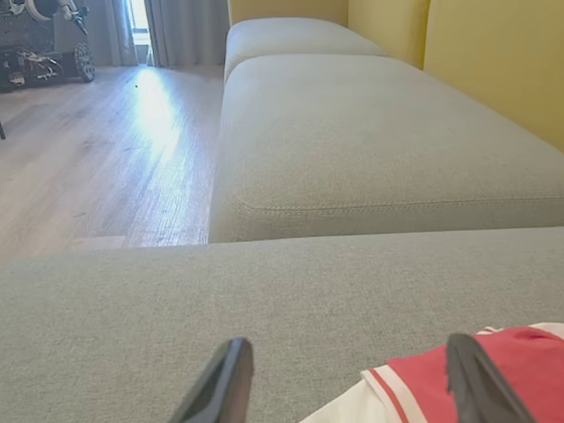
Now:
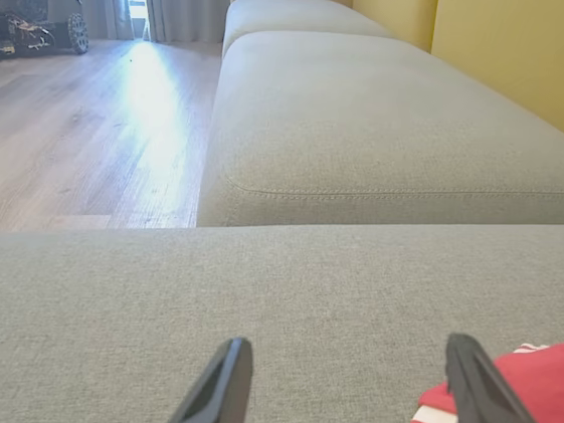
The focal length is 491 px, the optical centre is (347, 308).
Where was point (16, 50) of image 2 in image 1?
[26, 81]
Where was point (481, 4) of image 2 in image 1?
[467, 22]
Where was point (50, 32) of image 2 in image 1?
[58, 62]
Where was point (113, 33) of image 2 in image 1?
[117, 60]
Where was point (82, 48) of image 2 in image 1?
[89, 76]
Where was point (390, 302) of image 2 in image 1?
[378, 300]
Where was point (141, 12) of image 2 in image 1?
[144, 39]
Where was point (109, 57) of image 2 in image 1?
[115, 84]
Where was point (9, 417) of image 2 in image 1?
[72, 399]
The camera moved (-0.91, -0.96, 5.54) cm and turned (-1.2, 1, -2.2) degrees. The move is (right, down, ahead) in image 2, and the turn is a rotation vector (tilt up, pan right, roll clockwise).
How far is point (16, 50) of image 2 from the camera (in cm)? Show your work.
Same point in image 1: (26, 81)
Lens distortion: too large to triangulate
Estimated depth ≈ 252.7 cm
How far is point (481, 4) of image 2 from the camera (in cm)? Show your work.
Same point in image 1: (467, 22)
Lens distortion: too large to triangulate
Estimated depth ≈ 113.2 cm
